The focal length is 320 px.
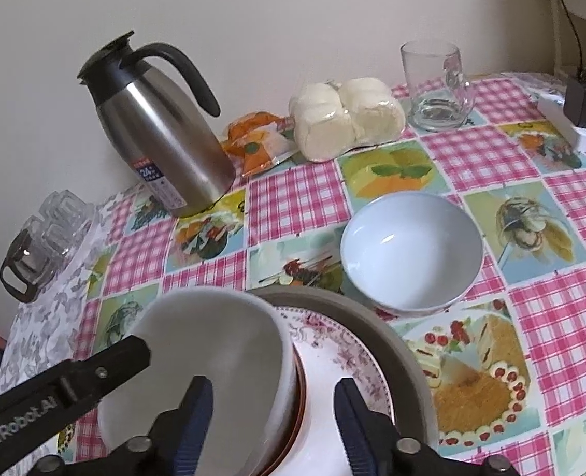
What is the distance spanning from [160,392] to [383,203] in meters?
0.229

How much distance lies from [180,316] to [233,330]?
0.110ft

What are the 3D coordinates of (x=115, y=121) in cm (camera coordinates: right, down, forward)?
(-21.9, -16.1, 34.6)

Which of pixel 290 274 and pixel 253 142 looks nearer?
pixel 290 274

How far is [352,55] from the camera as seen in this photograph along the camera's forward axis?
0.499 m

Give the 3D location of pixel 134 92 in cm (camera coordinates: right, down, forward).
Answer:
(-18.8, -19.1, 33.4)

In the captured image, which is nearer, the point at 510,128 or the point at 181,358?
the point at 181,358

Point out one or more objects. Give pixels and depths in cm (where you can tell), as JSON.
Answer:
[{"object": "pale blue bowl", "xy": [411, 251], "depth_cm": 27.2}, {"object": "white bowl", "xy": [216, 377]}, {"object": "floral plate", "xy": [342, 365], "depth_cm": 20.5}, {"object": "red-rimmed bowl", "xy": [295, 432]}, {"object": "worktop", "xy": [575, 318]}]

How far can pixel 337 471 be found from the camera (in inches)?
6.28

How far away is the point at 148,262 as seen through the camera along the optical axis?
417 millimetres

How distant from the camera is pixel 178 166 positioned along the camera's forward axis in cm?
40.0

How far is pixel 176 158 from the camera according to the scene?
1.291ft

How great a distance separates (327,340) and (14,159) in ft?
2.579

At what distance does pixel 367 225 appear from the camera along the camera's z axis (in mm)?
272

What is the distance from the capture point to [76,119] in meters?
0.509

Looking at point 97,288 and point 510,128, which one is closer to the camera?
point 510,128

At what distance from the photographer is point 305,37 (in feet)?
1.556

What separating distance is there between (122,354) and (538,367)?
0.289 m
